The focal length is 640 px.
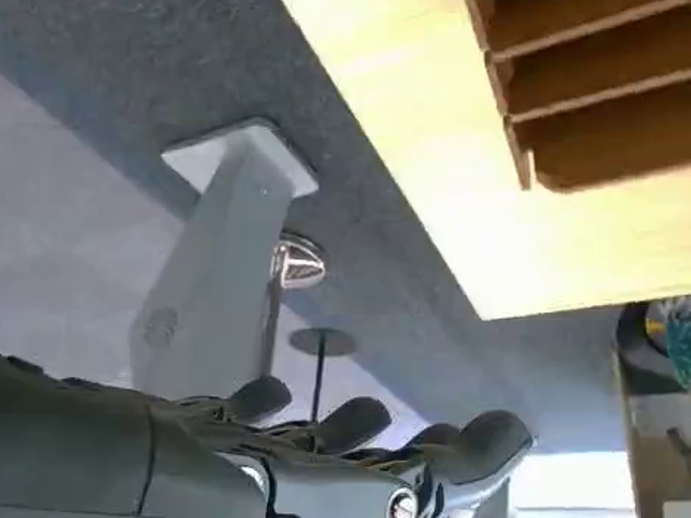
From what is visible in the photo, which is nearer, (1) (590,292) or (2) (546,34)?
(2) (546,34)

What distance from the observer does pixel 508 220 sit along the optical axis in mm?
495

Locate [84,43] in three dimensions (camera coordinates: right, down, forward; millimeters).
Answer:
(-556, -459, 1353)

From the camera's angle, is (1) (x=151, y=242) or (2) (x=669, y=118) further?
(1) (x=151, y=242)

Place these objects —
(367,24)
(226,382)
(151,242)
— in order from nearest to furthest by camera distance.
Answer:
(367,24) < (226,382) < (151,242)

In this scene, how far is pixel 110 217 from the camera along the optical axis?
192.4cm

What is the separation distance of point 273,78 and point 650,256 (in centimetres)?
105.4

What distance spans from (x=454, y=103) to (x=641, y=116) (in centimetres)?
17.1

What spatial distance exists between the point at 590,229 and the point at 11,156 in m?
1.637

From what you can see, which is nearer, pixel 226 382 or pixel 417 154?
pixel 417 154

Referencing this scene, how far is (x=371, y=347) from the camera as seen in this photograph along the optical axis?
8.735 ft

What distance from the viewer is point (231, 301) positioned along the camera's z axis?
143.0 cm

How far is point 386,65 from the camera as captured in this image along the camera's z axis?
0.374 m

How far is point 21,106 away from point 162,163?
354 mm

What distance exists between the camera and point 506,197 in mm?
471

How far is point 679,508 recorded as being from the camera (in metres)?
2.020

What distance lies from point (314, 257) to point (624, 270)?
5.063 ft

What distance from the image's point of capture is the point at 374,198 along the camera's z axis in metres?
1.771

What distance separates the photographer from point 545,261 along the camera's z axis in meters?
0.538

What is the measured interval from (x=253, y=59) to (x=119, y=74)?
313 mm

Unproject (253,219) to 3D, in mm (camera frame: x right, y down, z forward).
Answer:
(-223, -95, 1534)

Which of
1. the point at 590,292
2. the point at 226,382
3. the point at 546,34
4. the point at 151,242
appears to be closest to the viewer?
the point at 546,34

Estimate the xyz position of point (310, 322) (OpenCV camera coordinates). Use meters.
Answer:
(-0.139, 0.248, 2.488)
